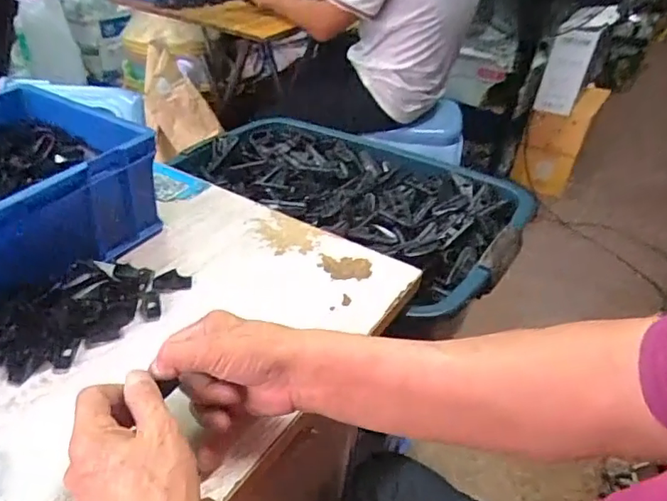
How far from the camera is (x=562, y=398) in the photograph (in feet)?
1.168

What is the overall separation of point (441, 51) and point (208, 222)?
3.324 ft

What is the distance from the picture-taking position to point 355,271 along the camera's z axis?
0.580m

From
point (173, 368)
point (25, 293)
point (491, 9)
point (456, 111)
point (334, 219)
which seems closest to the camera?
point (173, 368)

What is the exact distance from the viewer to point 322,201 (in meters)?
0.812

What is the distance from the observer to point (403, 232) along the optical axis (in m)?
0.759

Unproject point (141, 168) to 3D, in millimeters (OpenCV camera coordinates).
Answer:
(-213, -90, 552)

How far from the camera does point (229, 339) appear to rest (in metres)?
0.365

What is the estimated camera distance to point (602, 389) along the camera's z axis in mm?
352

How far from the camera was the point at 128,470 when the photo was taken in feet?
0.961

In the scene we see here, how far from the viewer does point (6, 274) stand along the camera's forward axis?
0.446 meters

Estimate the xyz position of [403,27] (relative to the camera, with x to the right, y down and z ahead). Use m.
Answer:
(0.164, -0.550, 1.339)

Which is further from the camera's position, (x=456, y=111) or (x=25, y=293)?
(x=456, y=111)

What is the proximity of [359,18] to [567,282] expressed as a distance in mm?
1222

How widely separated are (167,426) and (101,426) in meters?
0.042

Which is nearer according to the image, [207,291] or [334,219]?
[207,291]

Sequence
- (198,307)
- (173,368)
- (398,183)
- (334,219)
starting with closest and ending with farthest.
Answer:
(173,368), (198,307), (334,219), (398,183)

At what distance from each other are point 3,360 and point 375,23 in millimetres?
1227

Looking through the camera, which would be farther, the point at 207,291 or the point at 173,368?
the point at 207,291

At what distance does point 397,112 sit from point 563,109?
2.675 ft

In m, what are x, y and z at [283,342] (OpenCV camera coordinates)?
(-0.037, 0.066, 0.371)

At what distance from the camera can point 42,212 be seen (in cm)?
46.3

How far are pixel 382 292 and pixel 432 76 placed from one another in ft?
3.465
